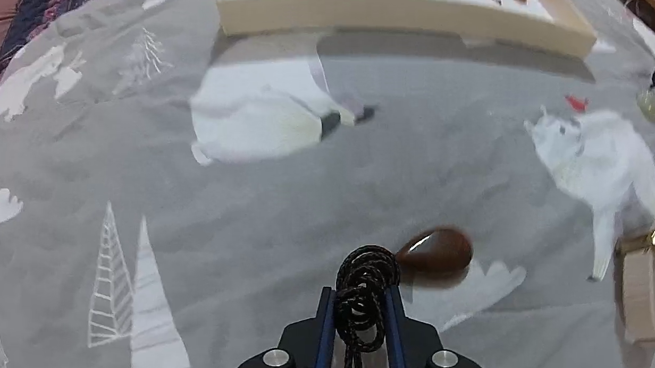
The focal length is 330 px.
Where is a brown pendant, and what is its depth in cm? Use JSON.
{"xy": [439, 250], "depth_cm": 14.7}
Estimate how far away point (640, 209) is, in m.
0.178
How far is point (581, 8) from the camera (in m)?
0.298
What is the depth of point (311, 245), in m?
0.151
